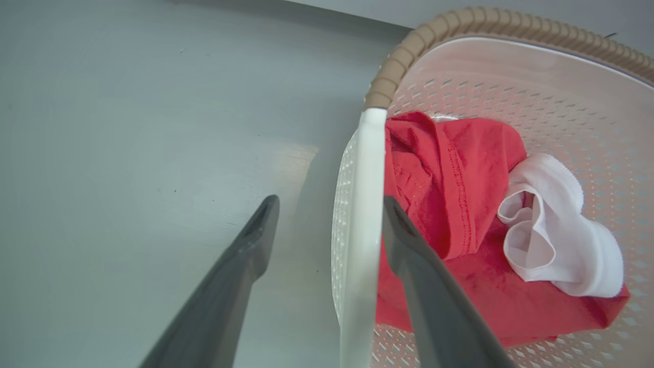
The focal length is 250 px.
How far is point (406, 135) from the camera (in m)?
0.183
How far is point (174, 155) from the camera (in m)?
0.215
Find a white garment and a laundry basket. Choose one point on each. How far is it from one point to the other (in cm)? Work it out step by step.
White garment: at (562, 249), depth ≈ 17.8 cm
Laundry basket: at (503, 65), depth ≈ 13.7 cm
Difference across the image ≈ 13.7 cm
Depth difference = 17.8 - 13.7 = 4.1 cm
Total distance = sqrt(difference across the image^2 + depth difference^2) = sqrt(13.7^2 + 4.1^2) = 14.3 cm
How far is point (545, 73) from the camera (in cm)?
14.1
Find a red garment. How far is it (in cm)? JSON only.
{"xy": [452, 157], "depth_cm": 18.3}
